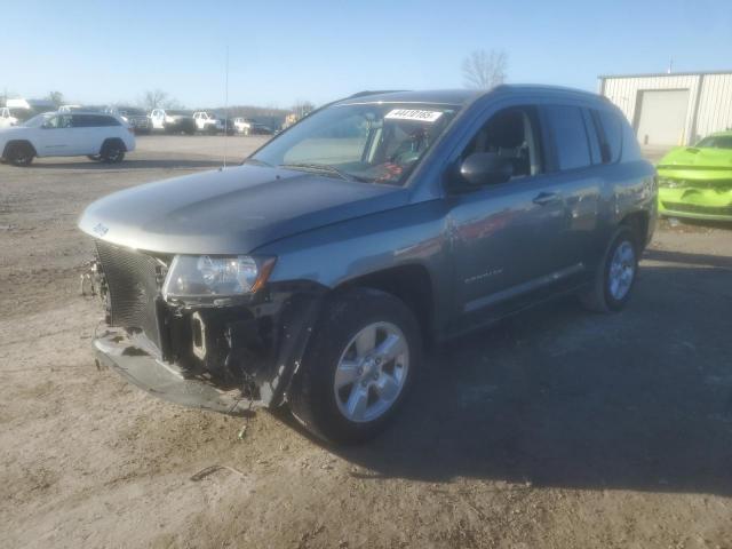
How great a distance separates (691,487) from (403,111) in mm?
2748

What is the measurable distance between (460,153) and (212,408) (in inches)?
80.2

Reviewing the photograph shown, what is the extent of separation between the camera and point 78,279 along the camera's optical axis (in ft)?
21.0

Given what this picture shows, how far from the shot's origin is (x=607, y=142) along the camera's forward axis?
17.5ft

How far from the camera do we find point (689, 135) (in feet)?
115

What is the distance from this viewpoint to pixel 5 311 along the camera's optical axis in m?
5.41

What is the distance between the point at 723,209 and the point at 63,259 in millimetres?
8898

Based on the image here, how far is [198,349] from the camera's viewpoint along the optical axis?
2.98m

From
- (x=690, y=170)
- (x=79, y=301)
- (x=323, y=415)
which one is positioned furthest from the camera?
(x=690, y=170)

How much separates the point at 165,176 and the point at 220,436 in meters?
14.5

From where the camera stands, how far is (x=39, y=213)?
10.5 m

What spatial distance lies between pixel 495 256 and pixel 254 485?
198 cm

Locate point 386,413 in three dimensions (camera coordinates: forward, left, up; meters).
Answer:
(3.49, -0.11, -0.77)

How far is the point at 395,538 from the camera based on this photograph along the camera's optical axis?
273cm

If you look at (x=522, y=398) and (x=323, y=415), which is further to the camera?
(x=522, y=398)

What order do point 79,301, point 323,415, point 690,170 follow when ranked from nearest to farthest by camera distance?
point 323,415 → point 79,301 → point 690,170

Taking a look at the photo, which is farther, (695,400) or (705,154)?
(705,154)

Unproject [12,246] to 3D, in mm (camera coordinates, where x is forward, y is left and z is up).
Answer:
(7910, 4419, 350)

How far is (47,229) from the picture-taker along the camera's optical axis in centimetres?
912

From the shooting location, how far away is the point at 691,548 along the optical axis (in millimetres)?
2713

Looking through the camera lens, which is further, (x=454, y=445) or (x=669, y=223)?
(x=669, y=223)

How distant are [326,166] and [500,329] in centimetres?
215

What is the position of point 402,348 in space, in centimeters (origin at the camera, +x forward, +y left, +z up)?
(351, -20, -41)
